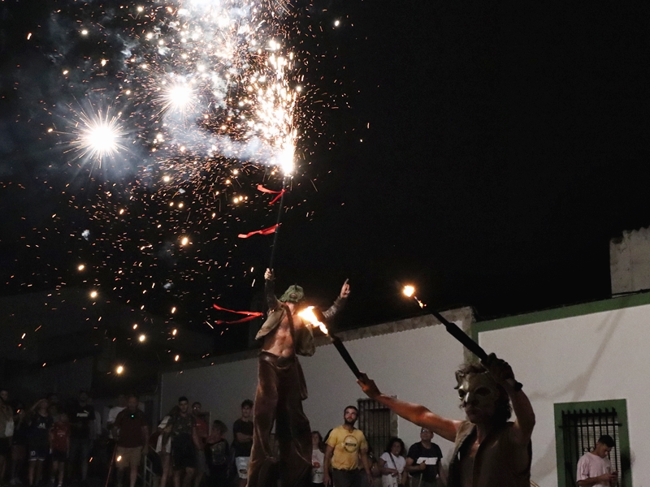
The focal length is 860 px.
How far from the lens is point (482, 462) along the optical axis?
11.2 ft

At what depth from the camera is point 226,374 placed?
1958 cm

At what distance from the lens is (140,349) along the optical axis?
24837 mm

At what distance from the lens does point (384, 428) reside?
15.0 m

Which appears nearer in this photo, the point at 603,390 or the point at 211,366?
the point at 603,390

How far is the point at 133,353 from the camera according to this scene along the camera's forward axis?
81.3 feet

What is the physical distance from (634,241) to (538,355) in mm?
3863

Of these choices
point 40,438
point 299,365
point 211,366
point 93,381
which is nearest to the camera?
point 299,365

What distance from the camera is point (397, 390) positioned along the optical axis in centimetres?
1491

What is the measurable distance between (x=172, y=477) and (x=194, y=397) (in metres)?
6.85

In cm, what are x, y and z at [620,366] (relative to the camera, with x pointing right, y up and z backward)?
(385, -161, -1125)

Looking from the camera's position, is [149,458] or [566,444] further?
[149,458]

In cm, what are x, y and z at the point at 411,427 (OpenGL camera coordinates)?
(143, -304, -1418)

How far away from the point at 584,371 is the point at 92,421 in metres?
8.73

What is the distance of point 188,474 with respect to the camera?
13.9 meters

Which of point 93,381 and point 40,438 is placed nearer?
point 40,438

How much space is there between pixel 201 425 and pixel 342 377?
3.05 m

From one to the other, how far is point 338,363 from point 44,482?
5650 millimetres

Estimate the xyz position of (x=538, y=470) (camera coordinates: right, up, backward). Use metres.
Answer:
(3.00, -3.20, -12.13)

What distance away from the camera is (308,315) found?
6413mm

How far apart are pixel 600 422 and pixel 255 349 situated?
9162mm

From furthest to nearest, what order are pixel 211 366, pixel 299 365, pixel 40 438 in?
pixel 211 366
pixel 40 438
pixel 299 365

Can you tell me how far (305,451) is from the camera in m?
8.34
